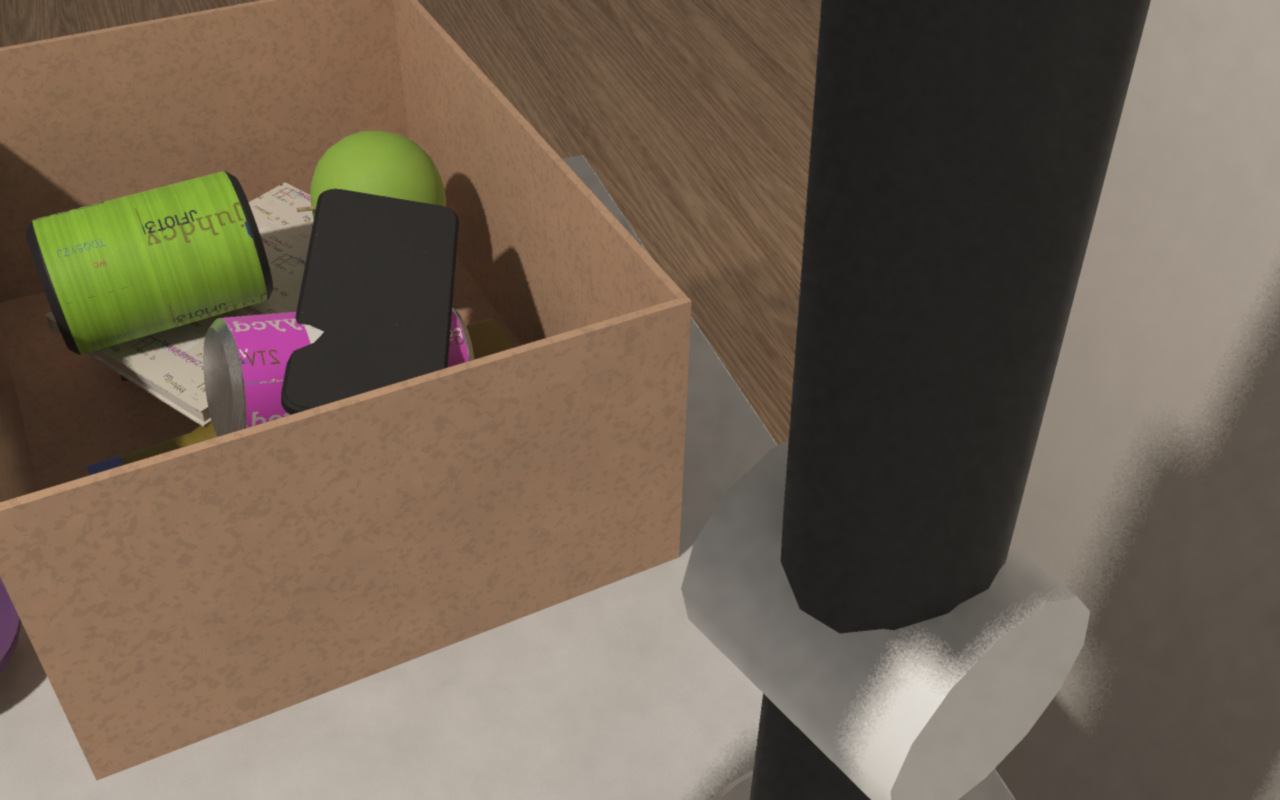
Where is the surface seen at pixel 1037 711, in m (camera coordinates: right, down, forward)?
(0.126, 0.099, 0.406)

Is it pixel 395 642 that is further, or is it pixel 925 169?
pixel 395 642

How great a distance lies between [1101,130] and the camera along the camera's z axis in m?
0.260

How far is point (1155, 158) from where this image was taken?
760 millimetres

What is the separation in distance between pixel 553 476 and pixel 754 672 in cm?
22.0

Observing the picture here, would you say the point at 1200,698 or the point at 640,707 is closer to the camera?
the point at 640,707

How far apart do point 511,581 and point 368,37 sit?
0.415 meters

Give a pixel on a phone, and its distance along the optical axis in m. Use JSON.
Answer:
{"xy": [372, 297], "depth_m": 0.641}

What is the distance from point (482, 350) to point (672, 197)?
144.4 centimetres

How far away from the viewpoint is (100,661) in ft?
1.761

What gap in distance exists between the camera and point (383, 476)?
0.549m

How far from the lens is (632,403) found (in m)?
0.595

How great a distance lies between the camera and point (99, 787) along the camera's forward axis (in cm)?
57.5

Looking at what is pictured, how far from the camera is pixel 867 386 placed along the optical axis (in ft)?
0.994

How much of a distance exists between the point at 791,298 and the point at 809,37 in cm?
89.7

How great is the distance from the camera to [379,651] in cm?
61.6

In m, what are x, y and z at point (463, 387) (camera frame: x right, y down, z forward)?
(-0.075, -0.005, 0.540)

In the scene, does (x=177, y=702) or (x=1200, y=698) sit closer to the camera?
(x=177, y=702)
